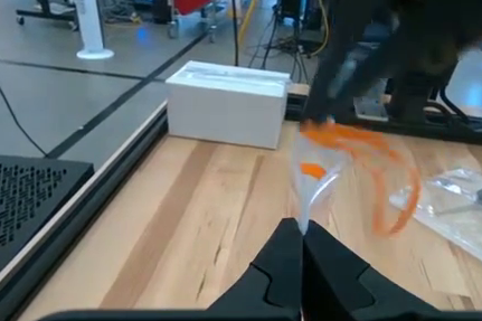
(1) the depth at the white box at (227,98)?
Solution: 47.9 centimetres.
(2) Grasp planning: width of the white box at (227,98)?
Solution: 15.6 centimetres.
